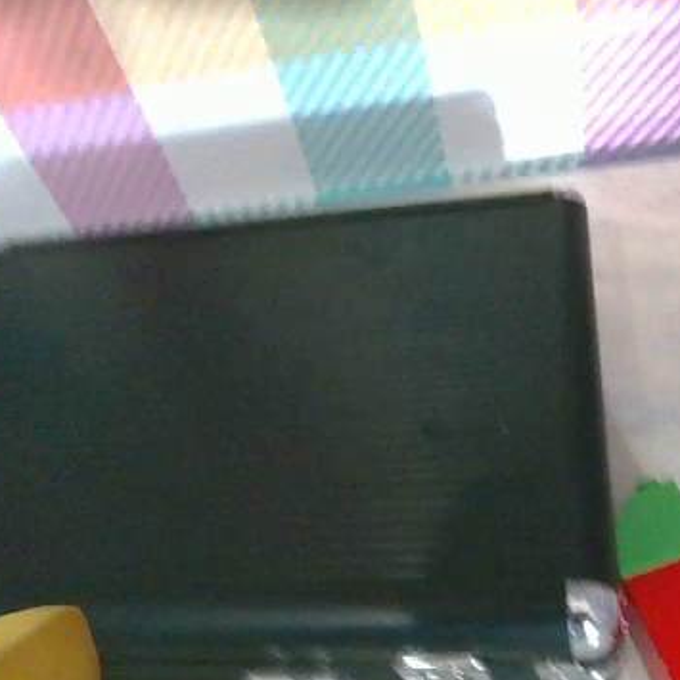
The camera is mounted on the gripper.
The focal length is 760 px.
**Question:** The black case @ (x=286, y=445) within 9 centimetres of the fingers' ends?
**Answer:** No

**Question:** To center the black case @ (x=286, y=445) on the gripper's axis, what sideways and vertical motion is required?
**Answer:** 6.1 centimetres left and 6.8 centimetres down

